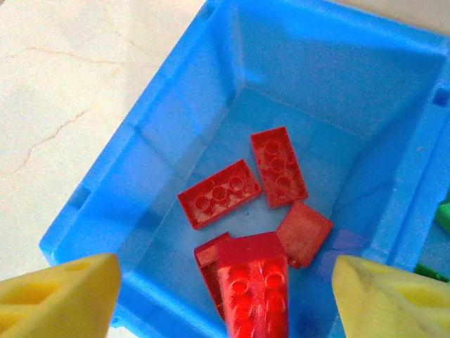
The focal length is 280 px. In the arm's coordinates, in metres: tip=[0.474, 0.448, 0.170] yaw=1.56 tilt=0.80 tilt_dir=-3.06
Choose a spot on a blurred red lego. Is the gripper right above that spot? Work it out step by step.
Blurred red lego: at (252, 292)
Where the gripper would land: (232, 266)
Offset right in the picture ≈ 0.008 m
Offset up in the picture ≈ -0.010 m
Picture right, in the arm's axes = (cos(yaw), sin(yaw)) = (cos(1.56), sin(1.56)) = (0.011, 1.000)
Picture up, in the arm's axes = (-sin(yaw), cos(yaw)) = (-1.000, 0.011)
Move = offset right × picture right + offset up × picture up = 0.008 × (0.011, 1.000) + (-0.010) × (-1.000, 0.011) = (0.010, 0.008) m
New position = tip + move = (0.474, 0.448) + (0.010, 0.008) = (0.484, 0.456) m
Distance to move = √(0.010² + 0.008²) = 0.013 m
Lined up (within 0.02 m)? 0.013 < 0.02, so yes
